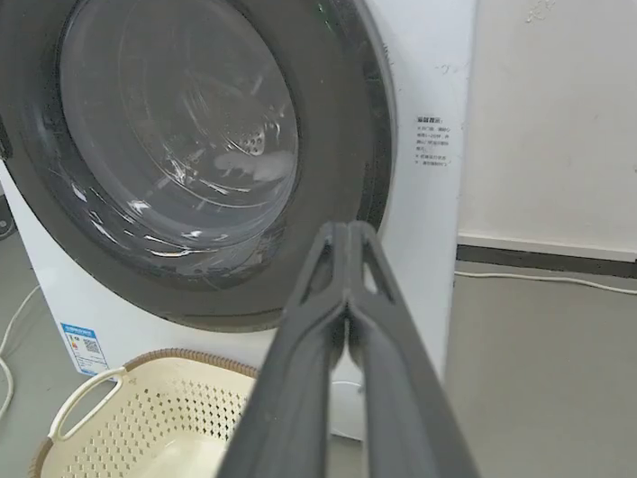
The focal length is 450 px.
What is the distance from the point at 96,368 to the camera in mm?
762

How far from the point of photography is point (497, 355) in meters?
0.796

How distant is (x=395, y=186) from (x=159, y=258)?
0.303 meters

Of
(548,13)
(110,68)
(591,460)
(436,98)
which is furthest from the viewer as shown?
(548,13)

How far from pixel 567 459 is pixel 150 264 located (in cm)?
62.4

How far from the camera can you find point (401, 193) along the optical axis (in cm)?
42.9

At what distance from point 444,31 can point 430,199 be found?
6.00 inches

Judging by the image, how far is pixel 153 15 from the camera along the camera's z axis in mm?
445

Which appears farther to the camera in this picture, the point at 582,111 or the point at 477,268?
the point at 477,268

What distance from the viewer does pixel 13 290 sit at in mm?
1090

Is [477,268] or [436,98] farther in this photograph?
[477,268]

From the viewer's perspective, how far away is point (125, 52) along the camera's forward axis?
48.3 centimetres

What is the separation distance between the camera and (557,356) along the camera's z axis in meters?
0.778

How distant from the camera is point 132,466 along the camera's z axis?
643 millimetres

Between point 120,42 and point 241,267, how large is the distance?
0.921ft

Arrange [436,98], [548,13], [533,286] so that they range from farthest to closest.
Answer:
[533,286] > [548,13] > [436,98]

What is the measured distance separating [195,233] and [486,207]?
0.671 m

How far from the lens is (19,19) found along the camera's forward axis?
1.489 ft

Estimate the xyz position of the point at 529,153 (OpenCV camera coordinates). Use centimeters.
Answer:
(43.7, -17.6, 88.5)

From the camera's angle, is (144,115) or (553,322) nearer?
(144,115)

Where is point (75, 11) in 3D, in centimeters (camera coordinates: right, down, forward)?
(-25.8, -24.1, 45.7)

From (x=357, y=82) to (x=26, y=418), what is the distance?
0.774m

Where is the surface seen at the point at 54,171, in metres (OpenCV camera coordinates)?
(-0.319, -0.082, 0.540)
